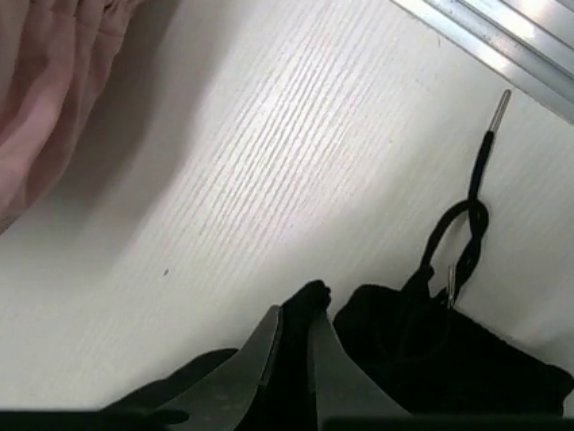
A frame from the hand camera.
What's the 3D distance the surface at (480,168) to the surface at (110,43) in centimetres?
17.9cm
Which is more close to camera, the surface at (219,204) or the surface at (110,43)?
The surface at (110,43)
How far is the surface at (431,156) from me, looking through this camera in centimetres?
26.0cm
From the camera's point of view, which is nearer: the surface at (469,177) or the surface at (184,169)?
The surface at (469,177)
